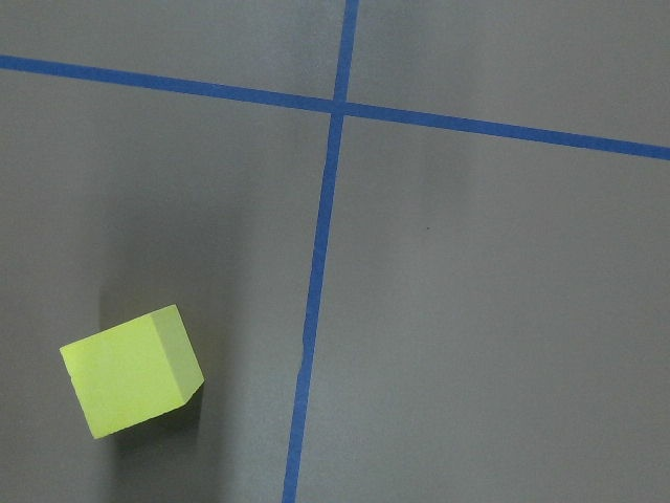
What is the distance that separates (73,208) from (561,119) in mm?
382

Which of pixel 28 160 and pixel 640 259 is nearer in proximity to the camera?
pixel 28 160

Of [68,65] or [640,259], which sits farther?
[640,259]

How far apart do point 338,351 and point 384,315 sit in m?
0.045

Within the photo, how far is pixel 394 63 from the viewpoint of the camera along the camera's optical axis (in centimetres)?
37.5

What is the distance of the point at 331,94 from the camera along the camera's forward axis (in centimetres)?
37.2

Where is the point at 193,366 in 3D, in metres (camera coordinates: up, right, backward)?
(-0.084, -0.102, -0.347)

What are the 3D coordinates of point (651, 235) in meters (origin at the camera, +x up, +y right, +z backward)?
(0.012, 0.253, -0.386)

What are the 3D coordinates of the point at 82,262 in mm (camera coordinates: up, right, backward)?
(-10, -189, -360)

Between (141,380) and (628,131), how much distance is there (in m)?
0.406

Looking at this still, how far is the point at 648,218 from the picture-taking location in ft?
1.265

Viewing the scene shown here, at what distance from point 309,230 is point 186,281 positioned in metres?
0.100

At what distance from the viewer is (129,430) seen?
1.189 feet

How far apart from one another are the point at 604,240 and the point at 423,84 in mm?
190

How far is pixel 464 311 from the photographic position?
377 mm

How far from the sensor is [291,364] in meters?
0.369

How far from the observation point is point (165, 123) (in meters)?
0.365

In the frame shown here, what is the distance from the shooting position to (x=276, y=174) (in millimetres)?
369

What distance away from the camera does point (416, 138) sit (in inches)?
14.78

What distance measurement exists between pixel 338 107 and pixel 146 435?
0.288 meters
